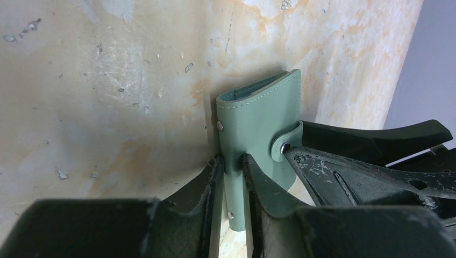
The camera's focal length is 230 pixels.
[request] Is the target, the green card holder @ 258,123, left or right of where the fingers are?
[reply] Measured against the claw, the green card holder @ 258,123 lies right.
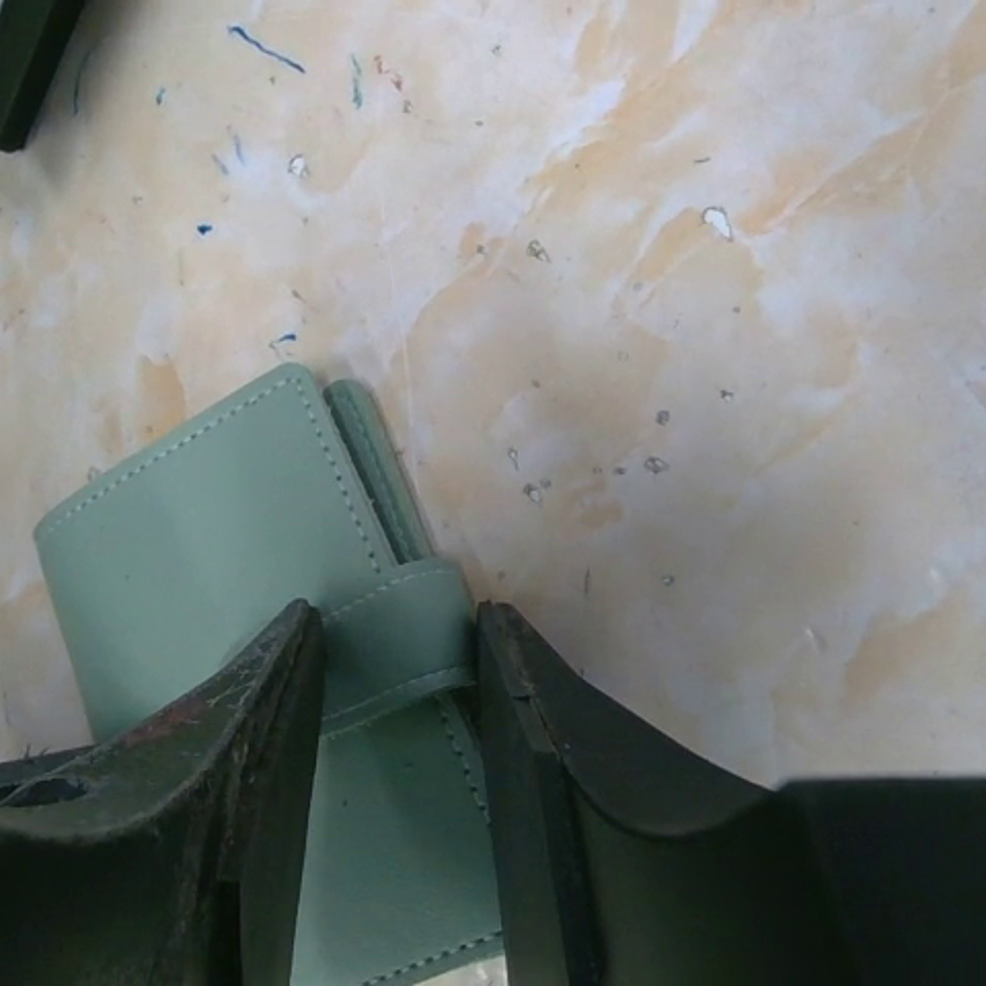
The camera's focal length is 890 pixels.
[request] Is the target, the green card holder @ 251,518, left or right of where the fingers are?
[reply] Measured against the claw, the green card holder @ 251,518 lies left.
